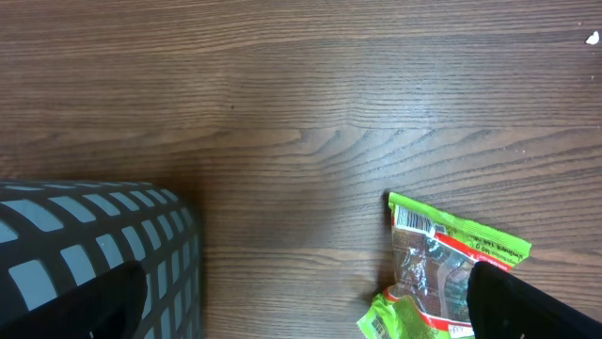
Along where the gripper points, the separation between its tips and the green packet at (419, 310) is 11.5 cm.
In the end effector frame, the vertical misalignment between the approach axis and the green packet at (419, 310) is 15.5 cm down.
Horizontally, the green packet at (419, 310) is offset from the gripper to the right.
